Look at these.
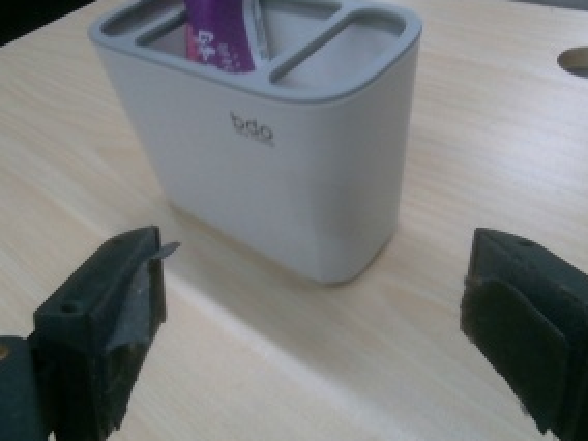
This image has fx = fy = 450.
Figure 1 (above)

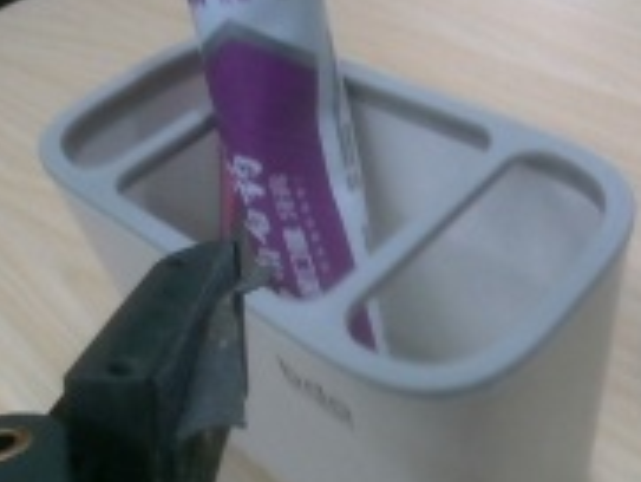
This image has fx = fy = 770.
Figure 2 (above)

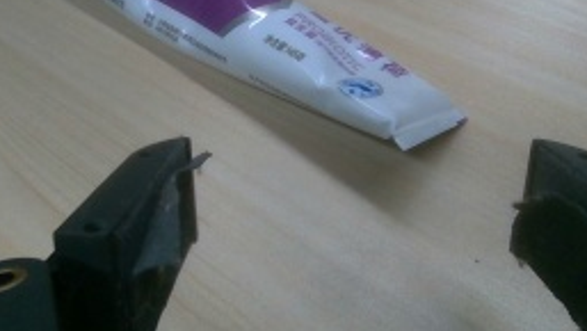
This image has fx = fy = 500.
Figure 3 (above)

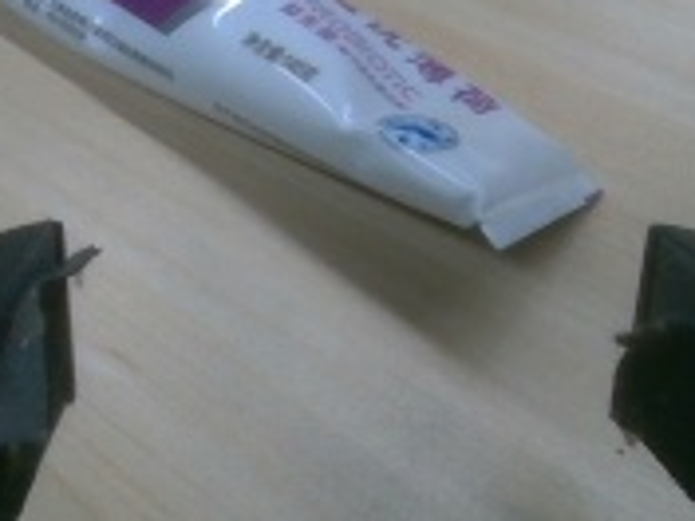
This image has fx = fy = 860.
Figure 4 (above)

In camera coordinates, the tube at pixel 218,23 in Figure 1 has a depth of 8.1 in.
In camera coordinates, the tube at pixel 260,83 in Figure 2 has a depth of 7.5 in.
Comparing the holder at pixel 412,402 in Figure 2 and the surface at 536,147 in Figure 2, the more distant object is the surface at 536,147 in Figure 2.
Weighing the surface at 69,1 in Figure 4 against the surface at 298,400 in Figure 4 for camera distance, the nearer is the surface at 298,400 in Figure 4.
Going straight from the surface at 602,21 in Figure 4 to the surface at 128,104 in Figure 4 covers 3.9 in.
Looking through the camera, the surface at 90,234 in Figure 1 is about 10.9 in away.
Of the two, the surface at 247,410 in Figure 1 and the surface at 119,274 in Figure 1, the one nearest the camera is the surface at 119,274 in Figure 1.
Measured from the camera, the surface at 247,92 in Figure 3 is 6.9 in away.
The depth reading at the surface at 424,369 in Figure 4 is 5.6 in.
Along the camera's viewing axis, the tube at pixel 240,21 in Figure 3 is 6.2 in out.
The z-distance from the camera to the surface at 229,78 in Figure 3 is 7.1 in.
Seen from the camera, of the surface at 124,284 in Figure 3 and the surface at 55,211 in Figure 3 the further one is the surface at 55,211 in Figure 3.
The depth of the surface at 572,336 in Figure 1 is 2.7 in.
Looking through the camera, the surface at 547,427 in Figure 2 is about 6.4 in away.
